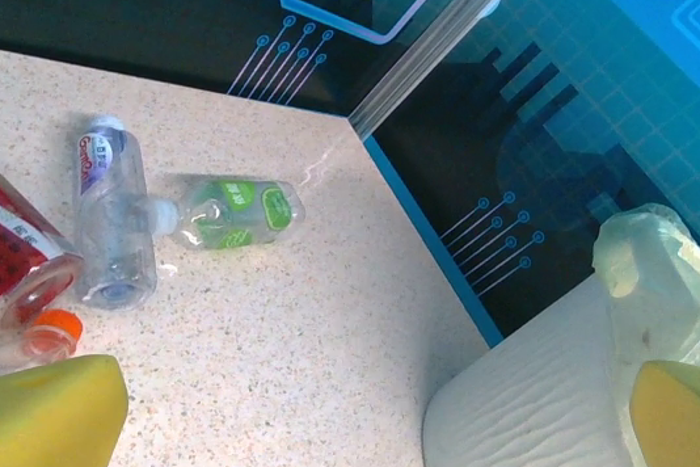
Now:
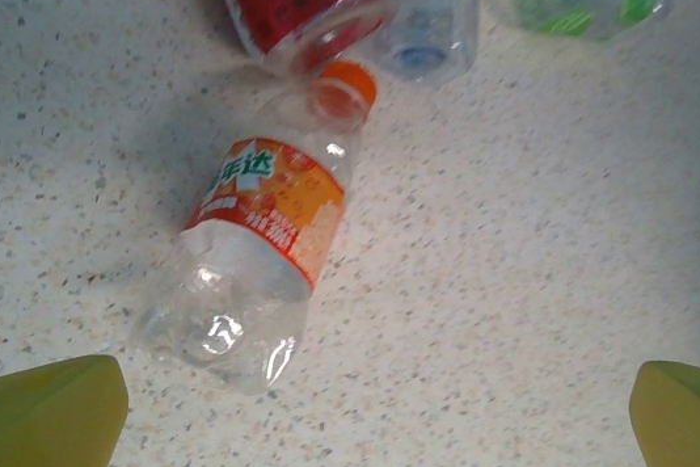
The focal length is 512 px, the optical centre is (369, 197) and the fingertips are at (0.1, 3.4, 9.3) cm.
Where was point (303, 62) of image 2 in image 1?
[16, 319]
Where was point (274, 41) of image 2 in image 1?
out of view
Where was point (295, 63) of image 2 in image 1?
[6, 322]
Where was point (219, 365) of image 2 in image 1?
out of view
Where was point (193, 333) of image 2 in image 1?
out of view
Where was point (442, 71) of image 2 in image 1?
[139, 296]
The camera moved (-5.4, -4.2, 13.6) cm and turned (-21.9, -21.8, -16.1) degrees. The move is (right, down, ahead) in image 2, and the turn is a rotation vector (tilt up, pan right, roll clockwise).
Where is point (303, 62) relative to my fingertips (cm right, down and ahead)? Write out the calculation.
Same point in image 1: (16, 319)
Lens distortion: too large to triangulate
Depth by eye ≈ 22.8 cm
Right of the camera = (x - centre x) · depth / focal length = (303 - 369) · 22.8 / 512 = -2.9 cm
Down from the camera = (y - centre y) · depth / focal length = (62 - 197) · 22.8 / 512 = -6.0 cm
Offset = (right, down, depth) - fingertips = (-2.9, -6.0, 22.8) - (0.1, 3.4, 9.3) = (-3.0, -9.4, 13.5) cm
Between the fingers? no
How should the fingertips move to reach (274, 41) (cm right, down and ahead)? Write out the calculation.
Same point in image 1: out of view, so can't triangulate
Depth by eye ≈ 20.9 cm
Right of the camera = (x - centre x) · depth / focal length = (274 - 369) · 20.9 / 512 = -3.9 cm
Down from the camera = (y - centre y) · depth / focal length = (41 - 197) · 20.9 / 512 = -6.4 cm
Offset = (right, down, depth) - fingertips = (-3.9, -6.4, 20.9) - (0.1, 3.4, 9.3) = (-4.0, -9.8, 11.6) cm
Between the fingers? no
